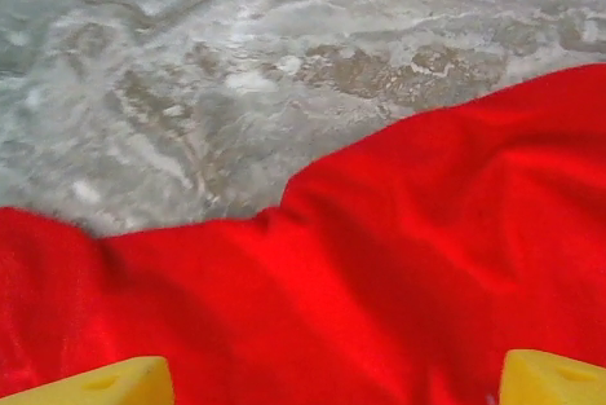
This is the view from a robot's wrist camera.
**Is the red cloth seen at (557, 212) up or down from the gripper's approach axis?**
down

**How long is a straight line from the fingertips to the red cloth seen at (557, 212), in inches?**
6.4 inches

